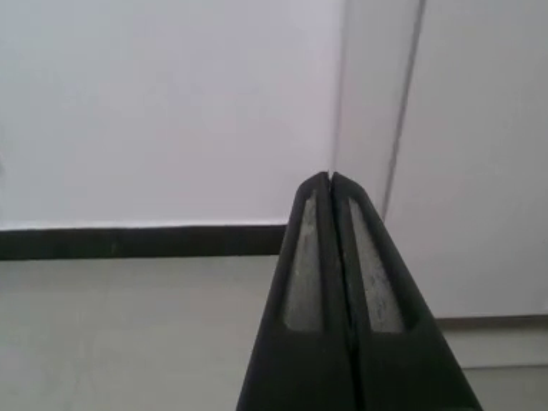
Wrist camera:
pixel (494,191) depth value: 34.2 cm.
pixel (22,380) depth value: 48.6 cm.
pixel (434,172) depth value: 32.7 cm.
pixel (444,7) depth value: 25.6 cm.
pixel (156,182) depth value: 53.4 cm.
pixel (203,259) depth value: 59.4 cm.
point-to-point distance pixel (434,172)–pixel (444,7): 11.4 cm.
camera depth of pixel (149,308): 54.6 cm.
